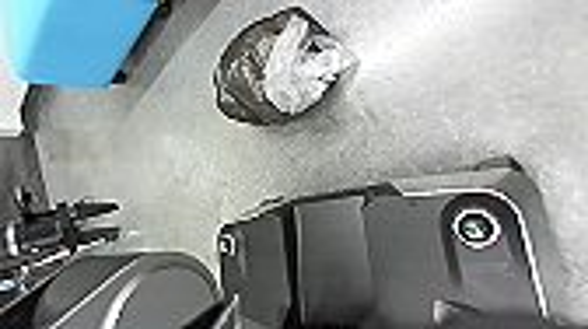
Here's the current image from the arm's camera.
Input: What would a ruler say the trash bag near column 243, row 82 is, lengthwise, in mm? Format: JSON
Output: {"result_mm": 354}
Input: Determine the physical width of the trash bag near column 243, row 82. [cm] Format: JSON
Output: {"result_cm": 24.9}
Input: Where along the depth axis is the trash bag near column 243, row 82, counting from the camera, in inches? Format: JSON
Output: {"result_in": 29.6}
